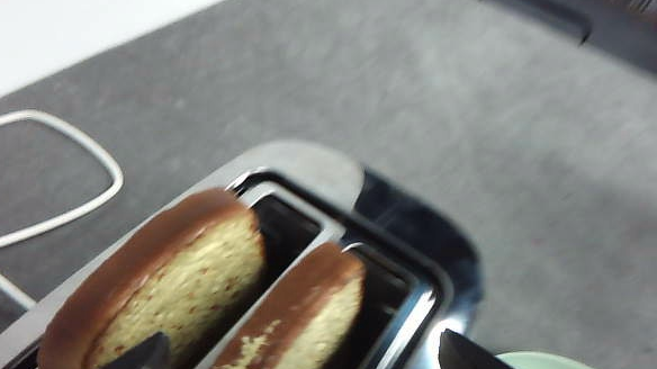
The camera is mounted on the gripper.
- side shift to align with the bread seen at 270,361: Left by 1.2cm.
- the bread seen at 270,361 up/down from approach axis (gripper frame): Down by 3.1cm.
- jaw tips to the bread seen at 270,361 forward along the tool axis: 3.6cm.
